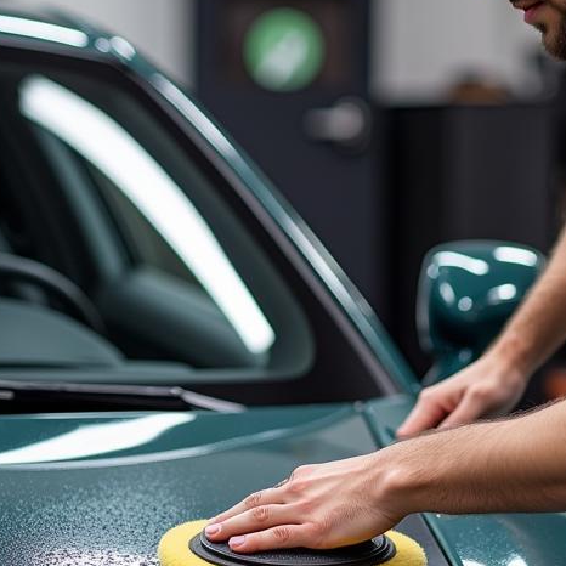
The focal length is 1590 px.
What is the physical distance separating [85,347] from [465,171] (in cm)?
513

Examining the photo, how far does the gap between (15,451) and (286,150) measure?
622 cm

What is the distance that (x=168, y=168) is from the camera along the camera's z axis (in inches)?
84.6

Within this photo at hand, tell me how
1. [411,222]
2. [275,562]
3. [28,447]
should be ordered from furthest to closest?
[411,222]
[28,447]
[275,562]

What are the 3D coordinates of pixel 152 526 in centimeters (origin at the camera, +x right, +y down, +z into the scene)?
(-11, 21, 139)

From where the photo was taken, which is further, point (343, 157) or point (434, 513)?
point (343, 157)

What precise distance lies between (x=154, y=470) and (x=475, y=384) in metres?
0.42

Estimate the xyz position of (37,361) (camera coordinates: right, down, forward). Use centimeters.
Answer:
(-30, 10, 194)

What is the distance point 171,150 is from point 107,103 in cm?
11

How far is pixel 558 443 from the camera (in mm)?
1233

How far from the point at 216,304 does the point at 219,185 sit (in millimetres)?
163

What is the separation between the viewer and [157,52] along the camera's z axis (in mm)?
7959

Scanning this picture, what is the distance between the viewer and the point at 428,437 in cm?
133

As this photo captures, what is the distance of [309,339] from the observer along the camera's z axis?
6.36 feet

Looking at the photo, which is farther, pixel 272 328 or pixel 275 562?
pixel 272 328

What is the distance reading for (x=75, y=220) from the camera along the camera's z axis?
8.07 feet

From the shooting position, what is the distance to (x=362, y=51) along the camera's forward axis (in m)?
7.80

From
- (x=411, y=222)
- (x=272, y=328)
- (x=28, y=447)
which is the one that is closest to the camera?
(x=28, y=447)

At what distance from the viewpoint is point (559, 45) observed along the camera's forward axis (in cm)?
151

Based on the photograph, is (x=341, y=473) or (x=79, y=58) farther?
(x=79, y=58)

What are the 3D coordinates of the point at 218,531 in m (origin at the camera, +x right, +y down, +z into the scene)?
(-0.05, 0.21, 1.31)

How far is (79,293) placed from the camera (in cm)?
218

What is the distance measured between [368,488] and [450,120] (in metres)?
5.85
